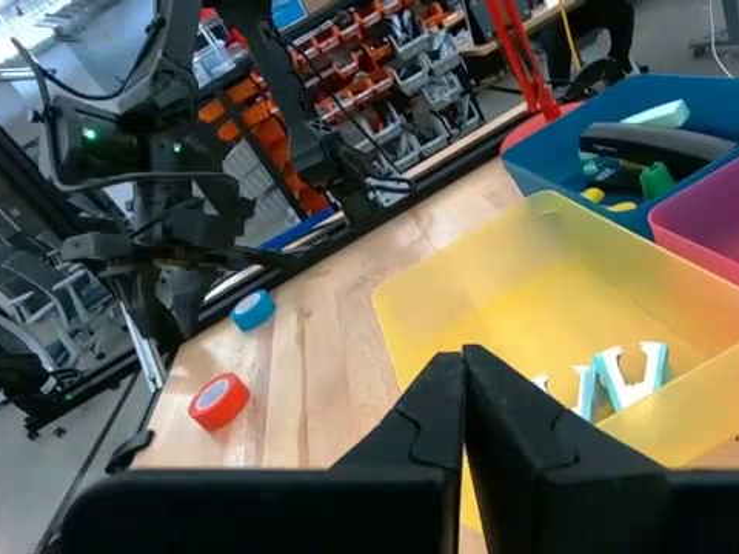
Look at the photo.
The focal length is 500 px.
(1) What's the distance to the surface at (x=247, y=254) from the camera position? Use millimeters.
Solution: It's 767 mm away.
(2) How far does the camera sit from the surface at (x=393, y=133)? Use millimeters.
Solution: The camera is 2386 mm from the surface at (x=393, y=133).
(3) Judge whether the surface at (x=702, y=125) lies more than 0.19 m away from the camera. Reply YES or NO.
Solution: YES
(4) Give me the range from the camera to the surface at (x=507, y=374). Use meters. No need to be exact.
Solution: Around 0.09 m.
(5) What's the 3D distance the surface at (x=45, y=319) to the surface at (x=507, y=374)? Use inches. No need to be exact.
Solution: Somewhere around 171 in.
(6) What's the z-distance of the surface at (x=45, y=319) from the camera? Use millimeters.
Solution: Roughly 3748 mm.
